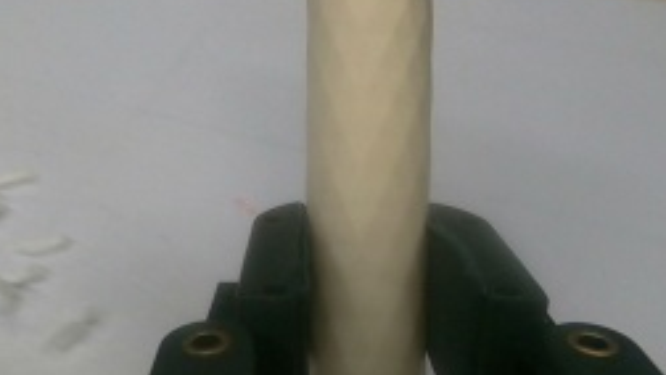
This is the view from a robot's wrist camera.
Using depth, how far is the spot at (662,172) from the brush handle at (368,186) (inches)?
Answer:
~7in
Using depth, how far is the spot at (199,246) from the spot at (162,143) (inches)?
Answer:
~2in
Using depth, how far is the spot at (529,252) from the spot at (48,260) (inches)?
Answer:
~6in
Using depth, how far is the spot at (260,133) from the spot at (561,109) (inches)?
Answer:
~5in
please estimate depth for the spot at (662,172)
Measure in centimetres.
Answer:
~22cm
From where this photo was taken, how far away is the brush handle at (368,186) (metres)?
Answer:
~0.09m
